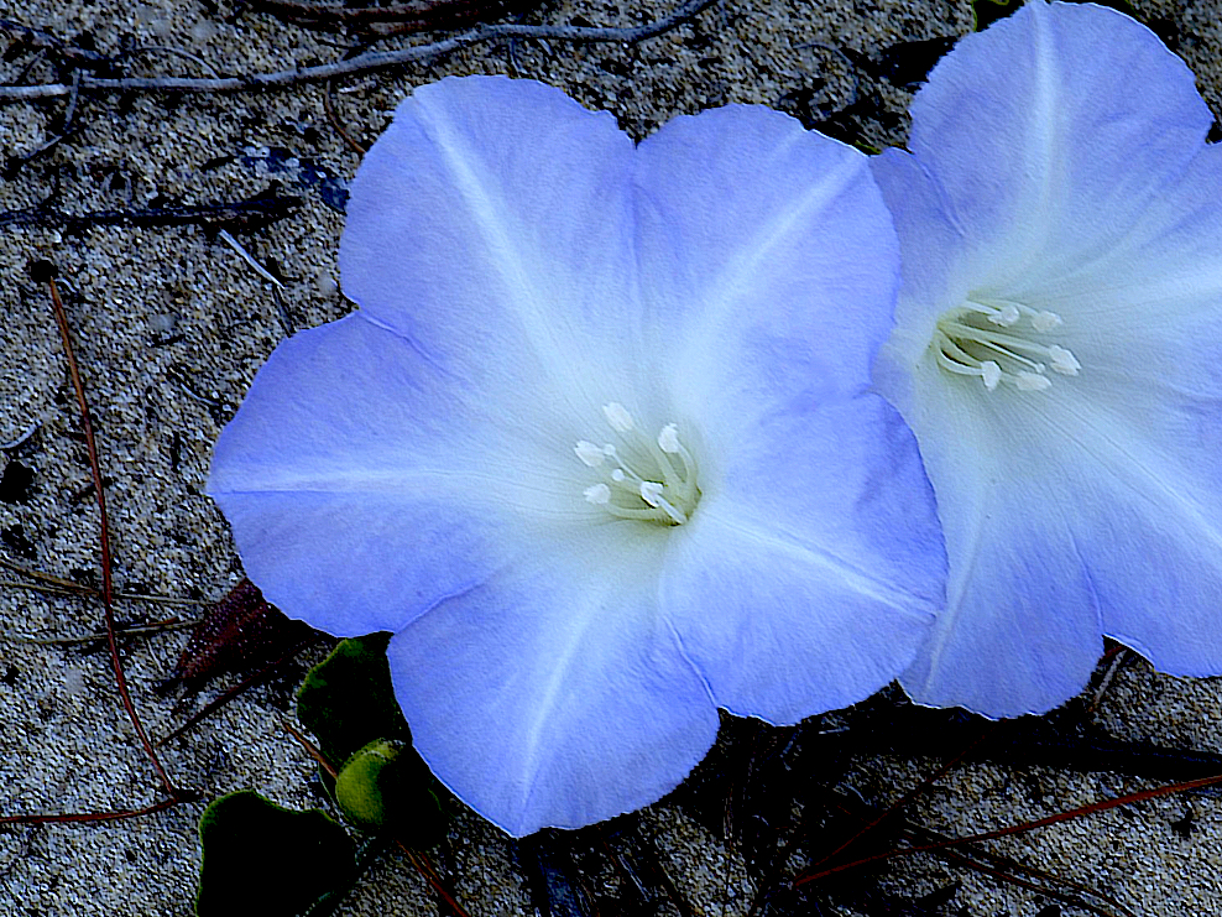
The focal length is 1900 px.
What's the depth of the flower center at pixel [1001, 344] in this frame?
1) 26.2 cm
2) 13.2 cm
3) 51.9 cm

2) 13.2 cm

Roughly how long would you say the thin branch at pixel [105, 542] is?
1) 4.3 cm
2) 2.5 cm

1) 4.3 cm

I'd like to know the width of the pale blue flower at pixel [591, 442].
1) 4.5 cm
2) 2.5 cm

1) 4.5 cm

